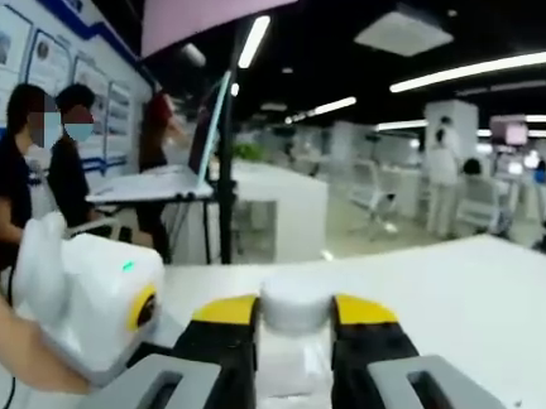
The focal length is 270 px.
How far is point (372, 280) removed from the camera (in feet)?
1.557

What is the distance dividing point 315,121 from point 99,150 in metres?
4.024

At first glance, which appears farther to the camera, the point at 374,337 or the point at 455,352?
the point at 455,352

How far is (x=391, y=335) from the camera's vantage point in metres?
0.076

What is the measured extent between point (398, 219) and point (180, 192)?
3.899 m

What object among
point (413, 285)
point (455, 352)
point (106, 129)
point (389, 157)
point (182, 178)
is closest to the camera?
point (455, 352)

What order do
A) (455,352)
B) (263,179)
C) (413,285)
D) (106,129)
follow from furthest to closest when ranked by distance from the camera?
(106,129), (263,179), (413,285), (455,352)

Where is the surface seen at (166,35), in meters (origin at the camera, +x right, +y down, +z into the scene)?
(-0.315, -0.469, 0.609)

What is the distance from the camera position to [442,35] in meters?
2.140

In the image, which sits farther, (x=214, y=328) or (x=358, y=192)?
(x=358, y=192)

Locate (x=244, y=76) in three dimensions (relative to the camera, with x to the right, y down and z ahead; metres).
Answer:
(-0.594, -2.517, 4.856)

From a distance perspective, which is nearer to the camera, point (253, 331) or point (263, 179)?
point (253, 331)

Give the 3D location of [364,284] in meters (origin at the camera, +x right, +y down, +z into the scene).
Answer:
(0.167, 0.152, 0.463)

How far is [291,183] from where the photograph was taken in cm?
200.7

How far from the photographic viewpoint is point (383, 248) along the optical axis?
110.04 inches

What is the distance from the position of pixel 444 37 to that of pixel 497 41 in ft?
3.657

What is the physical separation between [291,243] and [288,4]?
1.776m

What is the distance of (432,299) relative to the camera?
382 millimetres

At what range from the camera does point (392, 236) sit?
312.6 cm

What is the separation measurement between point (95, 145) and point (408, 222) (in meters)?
4.430

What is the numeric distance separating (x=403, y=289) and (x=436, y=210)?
310.3 cm

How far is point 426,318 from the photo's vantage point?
1.091ft

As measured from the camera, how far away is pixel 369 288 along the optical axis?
44.5 cm
